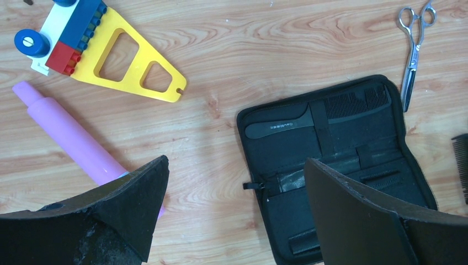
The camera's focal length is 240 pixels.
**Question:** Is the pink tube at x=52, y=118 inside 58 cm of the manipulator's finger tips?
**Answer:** yes

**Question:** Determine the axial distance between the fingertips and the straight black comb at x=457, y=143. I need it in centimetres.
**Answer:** 12.6 cm

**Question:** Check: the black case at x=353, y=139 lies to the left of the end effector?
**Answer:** no

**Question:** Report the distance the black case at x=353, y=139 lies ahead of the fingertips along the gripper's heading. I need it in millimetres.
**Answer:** 120 mm

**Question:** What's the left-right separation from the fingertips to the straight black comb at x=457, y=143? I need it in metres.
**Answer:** right: 0.319 m

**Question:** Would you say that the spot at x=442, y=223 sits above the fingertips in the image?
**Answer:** no

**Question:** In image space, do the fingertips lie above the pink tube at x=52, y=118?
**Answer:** no

